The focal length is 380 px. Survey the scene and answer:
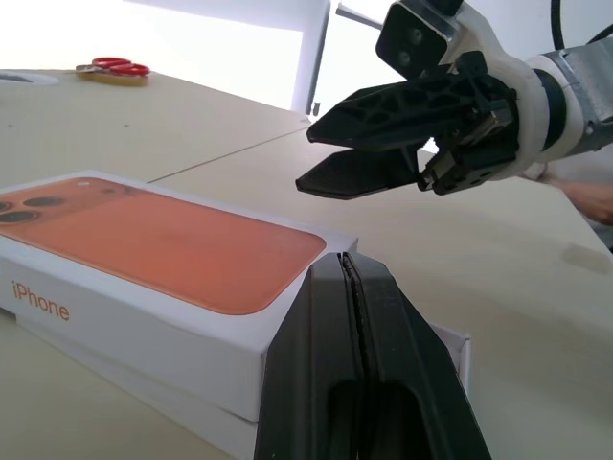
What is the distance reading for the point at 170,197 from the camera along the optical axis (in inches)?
8.32

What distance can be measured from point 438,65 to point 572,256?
264 mm

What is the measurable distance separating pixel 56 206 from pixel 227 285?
11.0 cm

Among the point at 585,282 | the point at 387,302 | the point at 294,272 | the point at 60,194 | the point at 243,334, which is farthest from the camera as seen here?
the point at 585,282

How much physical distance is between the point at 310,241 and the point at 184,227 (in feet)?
0.197

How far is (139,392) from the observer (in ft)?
0.448

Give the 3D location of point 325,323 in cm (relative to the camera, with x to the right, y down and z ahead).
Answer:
(0.3, 1.5, 6.4)

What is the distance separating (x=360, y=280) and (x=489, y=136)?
144mm

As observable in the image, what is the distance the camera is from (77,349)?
0.470 feet

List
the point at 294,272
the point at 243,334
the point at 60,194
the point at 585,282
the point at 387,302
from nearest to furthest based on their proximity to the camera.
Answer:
the point at 387,302 → the point at 243,334 → the point at 294,272 → the point at 60,194 → the point at 585,282

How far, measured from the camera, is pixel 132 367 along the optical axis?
13.3 cm

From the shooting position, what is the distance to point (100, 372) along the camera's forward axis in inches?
5.56

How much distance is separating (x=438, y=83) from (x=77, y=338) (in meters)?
0.181

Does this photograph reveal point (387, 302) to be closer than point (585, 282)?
Yes

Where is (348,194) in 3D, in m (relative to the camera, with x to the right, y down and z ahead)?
(0.021, -0.020, 0.199)

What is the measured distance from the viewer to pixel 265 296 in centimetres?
12.9

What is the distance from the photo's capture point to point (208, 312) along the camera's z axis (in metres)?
0.119

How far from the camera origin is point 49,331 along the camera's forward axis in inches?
5.74

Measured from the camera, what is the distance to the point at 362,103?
0.518ft

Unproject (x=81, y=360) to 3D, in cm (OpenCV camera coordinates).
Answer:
(-8.7, 5.0, 14.4)

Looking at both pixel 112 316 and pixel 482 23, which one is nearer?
pixel 112 316

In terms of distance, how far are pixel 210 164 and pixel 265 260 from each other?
0.239 meters

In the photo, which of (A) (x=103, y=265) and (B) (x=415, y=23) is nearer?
(A) (x=103, y=265)
